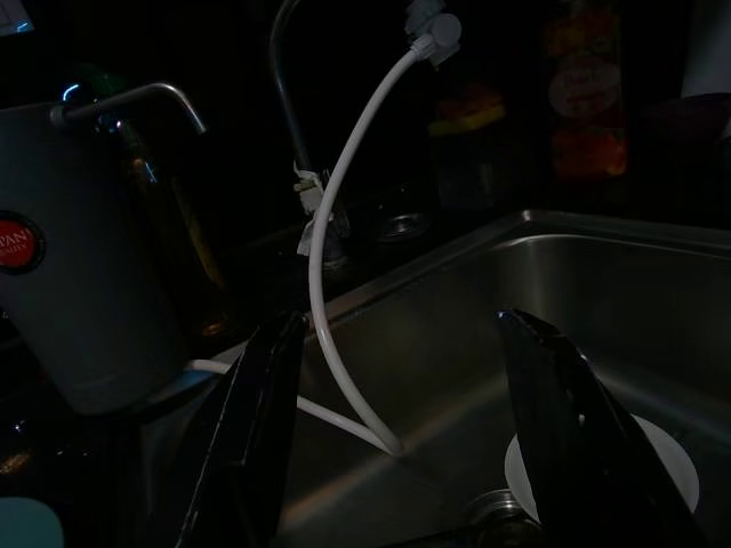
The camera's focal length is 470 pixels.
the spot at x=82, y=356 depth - 14.3 inches
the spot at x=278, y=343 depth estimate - 3.5 inches
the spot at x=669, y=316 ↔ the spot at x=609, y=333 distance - 2.9 inches
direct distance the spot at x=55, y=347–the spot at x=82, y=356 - 0.8 inches
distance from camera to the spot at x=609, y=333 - 20.4 inches
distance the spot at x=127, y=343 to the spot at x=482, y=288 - 14.3 inches
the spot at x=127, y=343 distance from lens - 14.7 inches
